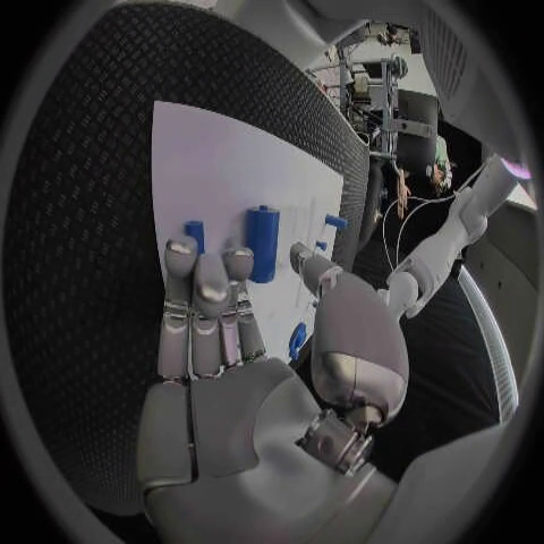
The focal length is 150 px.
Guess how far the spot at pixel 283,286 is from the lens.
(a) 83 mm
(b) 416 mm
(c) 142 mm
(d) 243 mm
d
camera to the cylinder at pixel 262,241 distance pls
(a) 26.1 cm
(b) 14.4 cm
b
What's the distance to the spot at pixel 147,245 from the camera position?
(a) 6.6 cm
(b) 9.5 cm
b
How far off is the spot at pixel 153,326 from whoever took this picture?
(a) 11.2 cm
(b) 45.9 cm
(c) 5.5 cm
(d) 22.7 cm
a
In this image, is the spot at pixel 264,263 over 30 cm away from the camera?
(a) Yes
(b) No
b
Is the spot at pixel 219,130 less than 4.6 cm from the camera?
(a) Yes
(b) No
b
